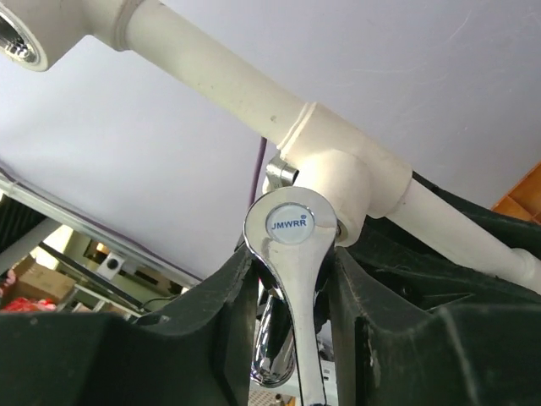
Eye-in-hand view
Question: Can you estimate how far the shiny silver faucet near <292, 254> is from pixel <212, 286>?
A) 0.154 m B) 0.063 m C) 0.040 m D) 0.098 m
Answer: C) 0.040 m

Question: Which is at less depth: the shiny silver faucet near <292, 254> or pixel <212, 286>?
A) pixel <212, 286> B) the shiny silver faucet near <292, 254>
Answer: A) pixel <212, 286>

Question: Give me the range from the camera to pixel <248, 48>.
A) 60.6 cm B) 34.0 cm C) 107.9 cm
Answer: A) 60.6 cm

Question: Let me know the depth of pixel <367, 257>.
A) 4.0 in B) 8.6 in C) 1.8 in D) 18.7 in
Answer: B) 8.6 in

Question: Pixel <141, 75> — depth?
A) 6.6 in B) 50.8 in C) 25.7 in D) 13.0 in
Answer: C) 25.7 in

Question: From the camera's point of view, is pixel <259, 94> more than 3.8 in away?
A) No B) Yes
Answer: B) Yes

